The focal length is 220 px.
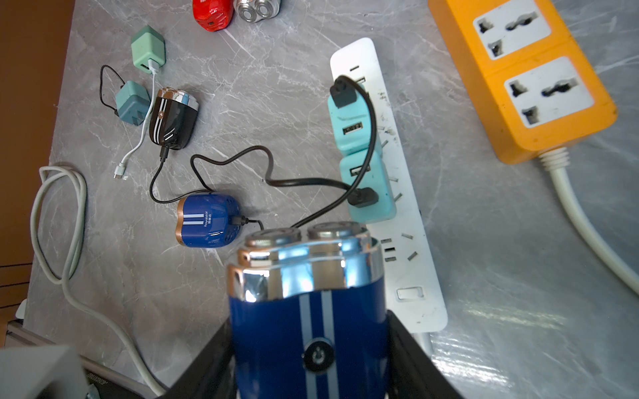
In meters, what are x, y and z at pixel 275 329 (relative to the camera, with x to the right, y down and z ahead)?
(-0.011, 0.037, 0.066)

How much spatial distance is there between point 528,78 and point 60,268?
0.654 meters

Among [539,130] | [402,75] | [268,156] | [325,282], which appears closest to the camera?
[325,282]

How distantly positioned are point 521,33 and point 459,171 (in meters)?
0.090

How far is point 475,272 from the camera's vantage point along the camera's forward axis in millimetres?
168

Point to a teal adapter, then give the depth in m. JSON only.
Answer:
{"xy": [368, 190], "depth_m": 0.129}

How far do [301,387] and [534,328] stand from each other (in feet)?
0.588

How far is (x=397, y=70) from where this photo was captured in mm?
207

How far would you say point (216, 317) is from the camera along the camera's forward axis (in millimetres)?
252

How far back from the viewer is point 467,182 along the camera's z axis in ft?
0.578

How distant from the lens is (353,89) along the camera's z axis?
0.135 m

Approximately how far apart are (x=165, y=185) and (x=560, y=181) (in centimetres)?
39.9

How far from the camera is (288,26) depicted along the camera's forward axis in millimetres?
261

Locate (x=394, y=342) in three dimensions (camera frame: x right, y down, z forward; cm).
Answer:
(3.0, 4.9, 8.0)

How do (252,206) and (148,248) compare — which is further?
(148,248)

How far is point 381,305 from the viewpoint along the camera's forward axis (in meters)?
0.074

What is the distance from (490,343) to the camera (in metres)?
0.160

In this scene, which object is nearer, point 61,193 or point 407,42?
point 407,42
